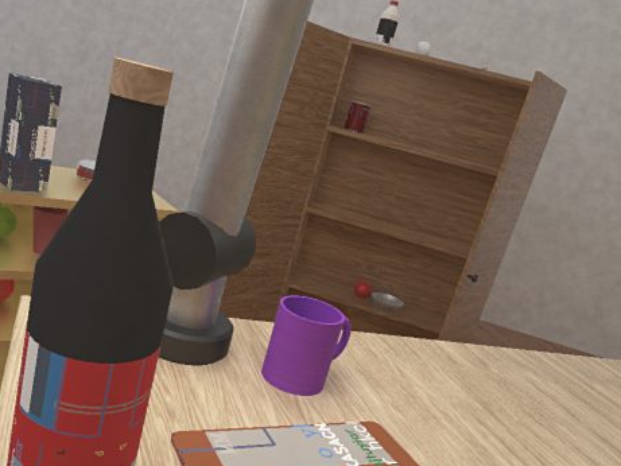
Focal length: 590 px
Prompt: Can you tell if the mug at 303,345 is closer to the camera than the spot at pixel 345,77? True or false?
Response: true

Prompt: How far does the bottle at 90,352 lie from the point of view of this shot (centimetres)?
Response: 29.8 centimetres

Prompt: ok so the spot at pixel 371,63 and the spot at pixel 299,322, which one is further away from the camera in this shot
Response: the spot at pixel 371,63

